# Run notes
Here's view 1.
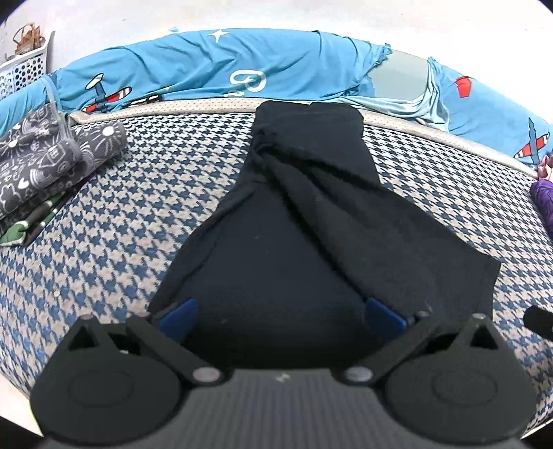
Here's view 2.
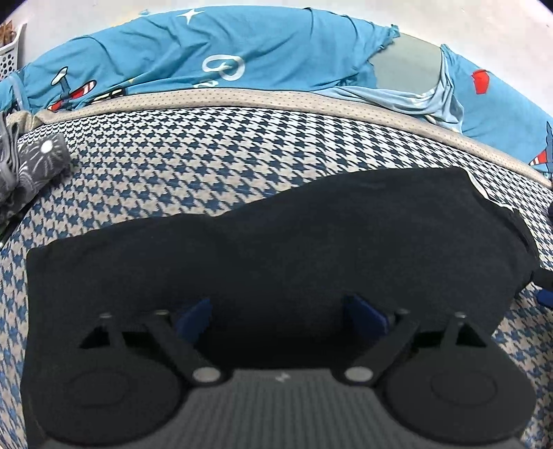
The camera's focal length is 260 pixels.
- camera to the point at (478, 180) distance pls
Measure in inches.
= 12
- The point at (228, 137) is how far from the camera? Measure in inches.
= 12
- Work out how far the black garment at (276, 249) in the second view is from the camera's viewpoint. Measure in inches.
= 7
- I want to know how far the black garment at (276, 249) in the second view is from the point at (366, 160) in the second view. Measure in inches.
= 7
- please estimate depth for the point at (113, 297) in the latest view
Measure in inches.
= 6
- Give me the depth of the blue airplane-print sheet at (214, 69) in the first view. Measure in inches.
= 17
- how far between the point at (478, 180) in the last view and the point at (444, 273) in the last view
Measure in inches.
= 9
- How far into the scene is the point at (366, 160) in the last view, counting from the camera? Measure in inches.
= 11
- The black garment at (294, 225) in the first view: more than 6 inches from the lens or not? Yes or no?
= Yes.
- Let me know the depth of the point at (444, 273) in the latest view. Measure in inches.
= 7
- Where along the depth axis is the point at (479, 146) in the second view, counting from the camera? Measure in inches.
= 14
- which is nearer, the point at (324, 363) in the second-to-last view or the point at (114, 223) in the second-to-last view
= point at (324, 363) in the second-to-last view
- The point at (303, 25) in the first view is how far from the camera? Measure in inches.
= 16
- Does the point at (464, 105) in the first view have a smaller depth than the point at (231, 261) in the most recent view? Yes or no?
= No.
